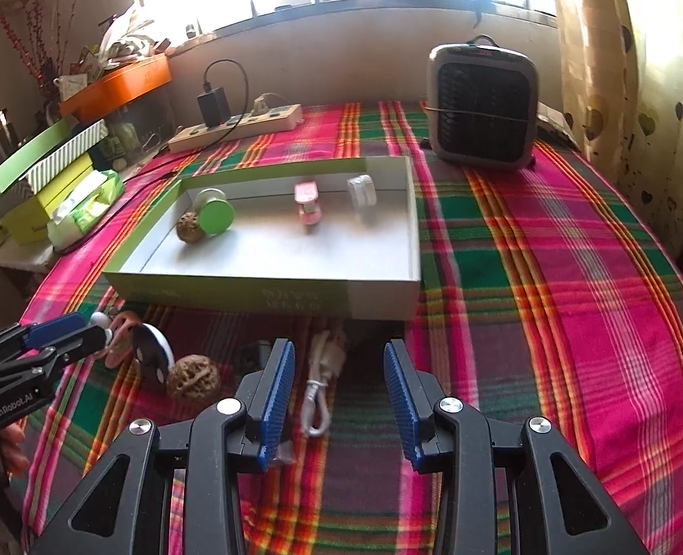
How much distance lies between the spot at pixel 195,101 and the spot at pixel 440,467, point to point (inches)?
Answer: The distance is about 30.4 inches.
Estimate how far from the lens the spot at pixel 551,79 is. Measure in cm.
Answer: I'd estimate 40.6 centimeters.
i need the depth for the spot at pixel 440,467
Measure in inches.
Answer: Its depth is about 2.6 inches.
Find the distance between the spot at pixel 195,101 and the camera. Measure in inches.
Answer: Around 22.3 inches.
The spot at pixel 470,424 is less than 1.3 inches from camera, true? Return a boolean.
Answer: false
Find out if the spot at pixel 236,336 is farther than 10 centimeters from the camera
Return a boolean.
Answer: true
